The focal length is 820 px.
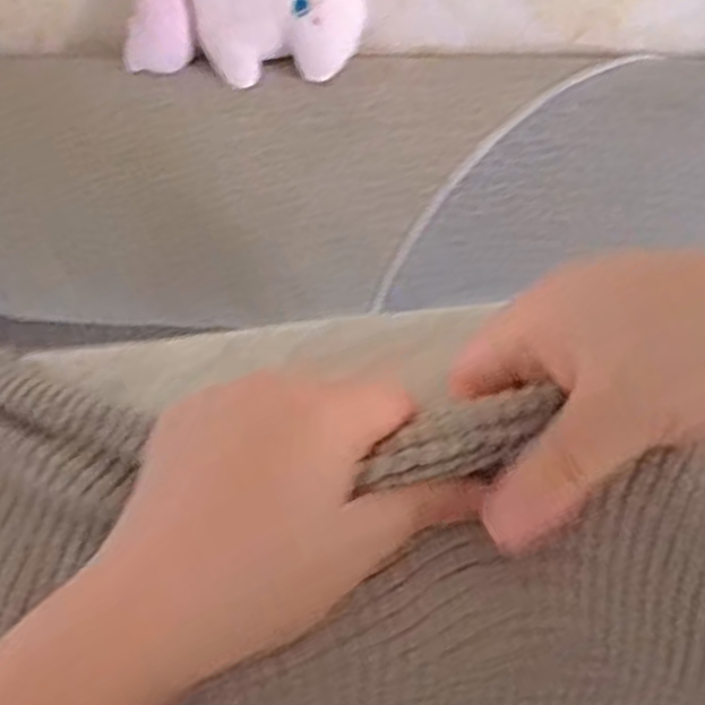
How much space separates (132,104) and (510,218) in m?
0.48

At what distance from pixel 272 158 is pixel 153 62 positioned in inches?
7.90

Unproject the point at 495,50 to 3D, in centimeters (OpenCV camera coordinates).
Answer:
(17.5, -37.0, 99.2)

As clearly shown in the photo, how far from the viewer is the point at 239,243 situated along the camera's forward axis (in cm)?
96.8

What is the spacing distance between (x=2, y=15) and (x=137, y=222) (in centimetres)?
34.3

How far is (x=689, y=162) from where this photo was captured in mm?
892

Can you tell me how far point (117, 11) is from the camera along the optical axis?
105.6cm

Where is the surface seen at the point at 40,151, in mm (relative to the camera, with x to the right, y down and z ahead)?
(-400, -258, 1043)

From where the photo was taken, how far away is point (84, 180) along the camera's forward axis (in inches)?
40.77

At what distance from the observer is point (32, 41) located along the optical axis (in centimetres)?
108.0

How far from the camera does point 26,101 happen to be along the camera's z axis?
1035 millimetres

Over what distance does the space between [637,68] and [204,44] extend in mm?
508

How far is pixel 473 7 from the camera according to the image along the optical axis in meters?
0.97

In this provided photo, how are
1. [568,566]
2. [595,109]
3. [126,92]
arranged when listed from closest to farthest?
[568,566], [595,109], [126,92]

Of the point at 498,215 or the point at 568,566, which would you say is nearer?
the point at 568,566

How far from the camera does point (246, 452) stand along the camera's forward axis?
24.2 cm

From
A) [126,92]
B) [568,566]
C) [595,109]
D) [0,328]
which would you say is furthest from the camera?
[0,328]

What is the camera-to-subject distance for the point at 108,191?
1025mm

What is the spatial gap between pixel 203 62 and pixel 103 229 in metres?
0.24

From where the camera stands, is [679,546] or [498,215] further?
[498,215]

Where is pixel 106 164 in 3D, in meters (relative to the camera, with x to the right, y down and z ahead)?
(-0.308, -0.236, 1.021)

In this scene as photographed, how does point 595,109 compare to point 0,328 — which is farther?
point 0,328

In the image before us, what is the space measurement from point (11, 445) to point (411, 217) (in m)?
0.72
